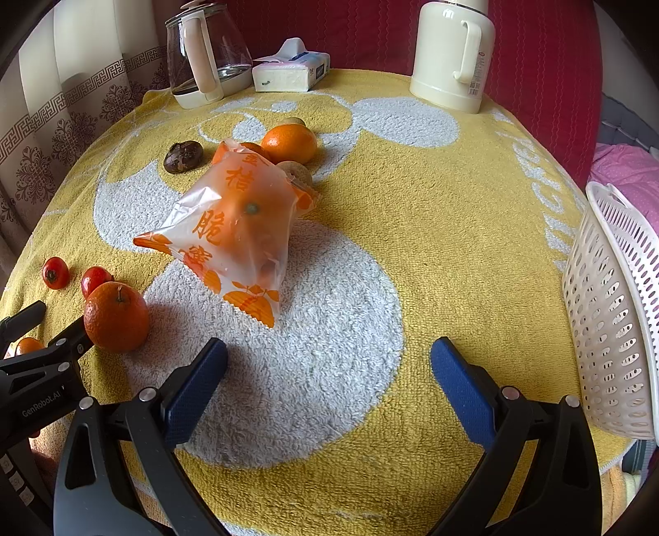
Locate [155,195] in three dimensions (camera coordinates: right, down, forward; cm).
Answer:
(-15.4, -6.7, 18.3)

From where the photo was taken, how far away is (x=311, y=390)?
100 millimetres

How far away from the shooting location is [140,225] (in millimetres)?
163

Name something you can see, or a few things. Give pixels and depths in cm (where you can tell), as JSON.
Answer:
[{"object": "printed plastic bag", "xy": [237, 227], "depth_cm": 10.1}, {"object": "white perforated basket", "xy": [614, 313]}, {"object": "cream thermos", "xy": [451, 54]}]

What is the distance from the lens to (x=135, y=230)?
159 mm

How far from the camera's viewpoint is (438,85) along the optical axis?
276 mm

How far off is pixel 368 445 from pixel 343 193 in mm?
151

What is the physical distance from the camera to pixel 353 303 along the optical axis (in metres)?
0.12

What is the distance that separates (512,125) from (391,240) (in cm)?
37.3

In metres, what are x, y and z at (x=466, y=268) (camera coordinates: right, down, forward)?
(0.083, -0.001, 0.134)

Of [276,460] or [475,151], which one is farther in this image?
[475,151]

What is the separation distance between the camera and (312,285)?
0.13 m

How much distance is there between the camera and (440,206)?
16.3cm

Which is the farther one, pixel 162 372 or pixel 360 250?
pixel 360 250

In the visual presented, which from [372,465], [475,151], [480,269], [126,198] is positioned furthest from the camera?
[475,151]

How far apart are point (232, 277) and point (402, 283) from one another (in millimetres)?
85

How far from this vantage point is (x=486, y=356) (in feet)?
0.34
